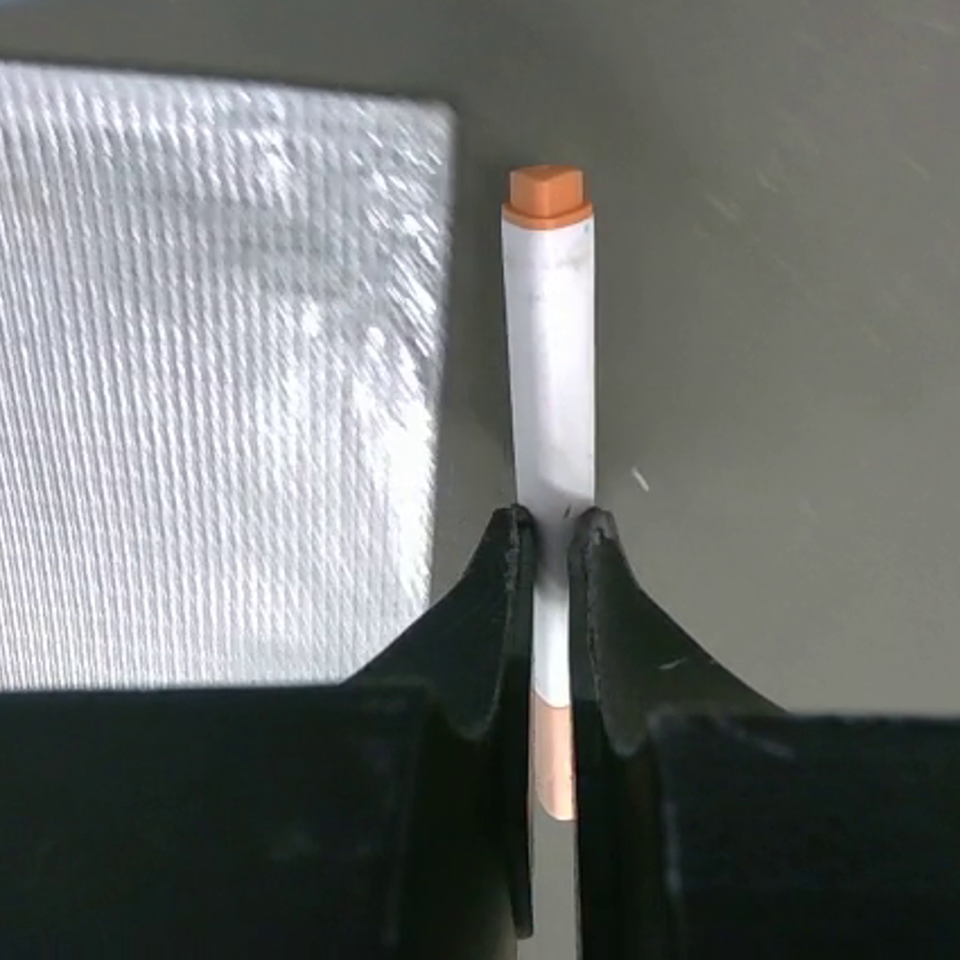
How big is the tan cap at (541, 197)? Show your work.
Actual size ~ 1.1 cm
Opposite edges: (509, 197), (583, 197)
Apparent size = 583 - 509 = 74 px
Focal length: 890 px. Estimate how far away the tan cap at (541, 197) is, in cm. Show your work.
Distance from the camera = focal length * actual size / apparent size = 890 * 1.1 / 74 = 13.2 cm
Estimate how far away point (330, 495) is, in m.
0.17
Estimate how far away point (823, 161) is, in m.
0.14
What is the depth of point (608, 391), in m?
0.16
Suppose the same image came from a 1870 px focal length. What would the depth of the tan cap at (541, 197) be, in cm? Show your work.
Distance from the camera = focal length * actual size / apparent size = 1870 * 1.1 / 74 = 27.8 cm
